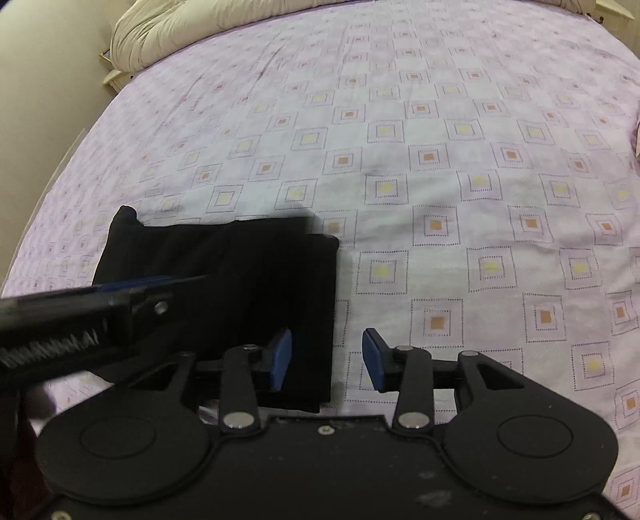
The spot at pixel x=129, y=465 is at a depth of 3.6 cm.
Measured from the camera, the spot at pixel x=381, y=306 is 21.1 cm away.
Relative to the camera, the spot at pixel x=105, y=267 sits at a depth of 28.3 cm.
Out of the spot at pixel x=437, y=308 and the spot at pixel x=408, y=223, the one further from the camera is the spot at pixel x=408, y=223.
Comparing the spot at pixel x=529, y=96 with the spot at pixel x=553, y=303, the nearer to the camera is the spot at pixel x=553, y=303.
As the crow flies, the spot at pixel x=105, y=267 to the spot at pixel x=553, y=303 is 45.6 cm.
